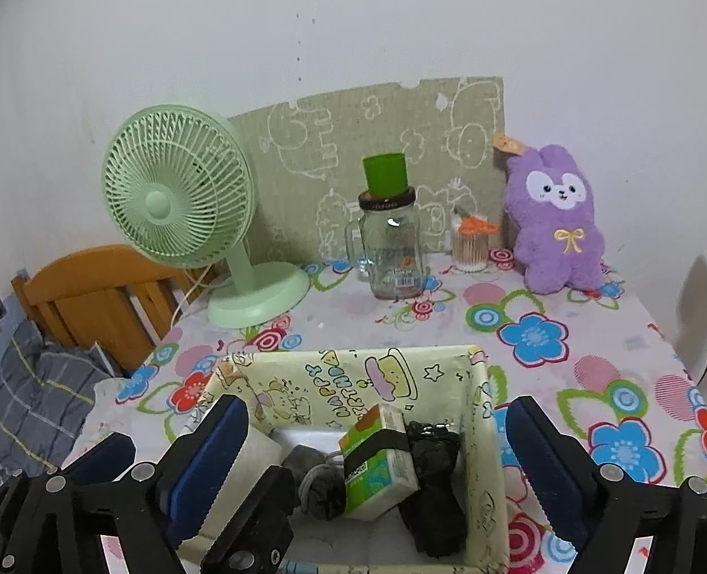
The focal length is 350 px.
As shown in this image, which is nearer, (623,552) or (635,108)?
(623,552)

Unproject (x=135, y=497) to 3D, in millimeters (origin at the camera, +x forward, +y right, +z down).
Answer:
(57, -52, 47)

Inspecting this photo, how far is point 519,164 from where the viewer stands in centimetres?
43.2

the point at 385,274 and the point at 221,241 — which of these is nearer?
the point at 221,241

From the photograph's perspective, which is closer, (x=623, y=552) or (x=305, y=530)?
(x=623, y=552)

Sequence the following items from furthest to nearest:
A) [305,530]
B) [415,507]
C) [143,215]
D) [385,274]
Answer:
[385,274] → [143,215] → [305,530] → [415,507]

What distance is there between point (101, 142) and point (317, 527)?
78.0cm

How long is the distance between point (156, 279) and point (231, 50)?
1.573ft

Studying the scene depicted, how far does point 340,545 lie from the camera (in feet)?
0.638

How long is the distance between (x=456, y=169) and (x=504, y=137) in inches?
3.65

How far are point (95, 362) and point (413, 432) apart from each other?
95.9cm

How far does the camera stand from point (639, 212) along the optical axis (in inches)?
17.90

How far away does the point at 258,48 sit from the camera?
43.8cm

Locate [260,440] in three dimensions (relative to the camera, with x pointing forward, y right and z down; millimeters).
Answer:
(217, -66, 105)

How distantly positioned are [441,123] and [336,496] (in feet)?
1.599

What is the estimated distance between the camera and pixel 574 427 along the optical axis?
0.773ft

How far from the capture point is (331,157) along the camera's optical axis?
0.521 m

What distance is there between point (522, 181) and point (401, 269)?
8.28 inches

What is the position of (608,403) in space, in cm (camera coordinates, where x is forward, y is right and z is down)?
(24.3, 23.5, 10.5)

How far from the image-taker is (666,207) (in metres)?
0.433

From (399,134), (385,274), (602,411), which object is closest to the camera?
(602,411)

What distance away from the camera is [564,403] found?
0.260m

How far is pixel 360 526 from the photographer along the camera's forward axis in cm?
20.4
